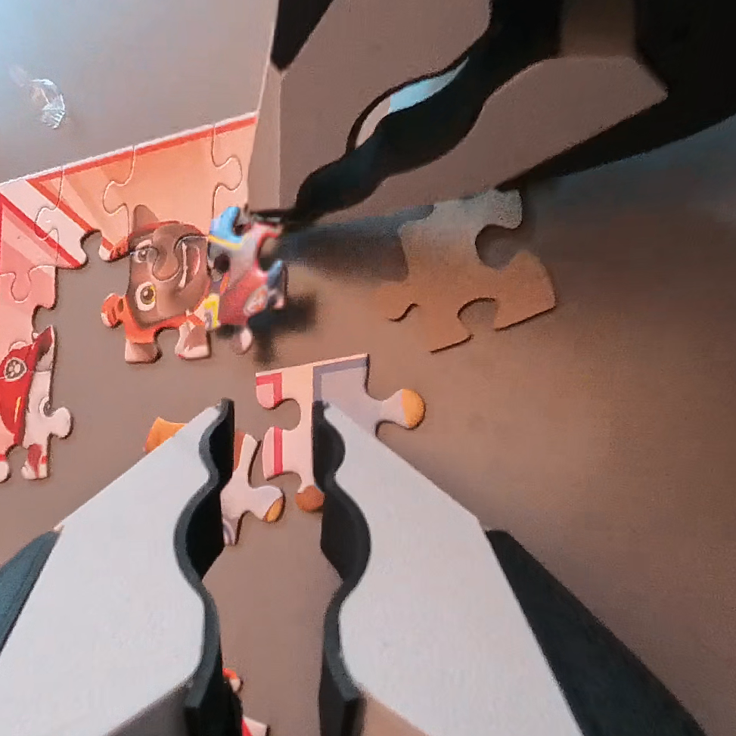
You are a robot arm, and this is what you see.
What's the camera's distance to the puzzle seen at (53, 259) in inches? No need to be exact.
9 inches
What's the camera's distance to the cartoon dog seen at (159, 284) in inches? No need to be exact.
8 inches
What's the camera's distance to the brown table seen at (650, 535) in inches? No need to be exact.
6 inches
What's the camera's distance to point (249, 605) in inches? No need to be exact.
7 inches
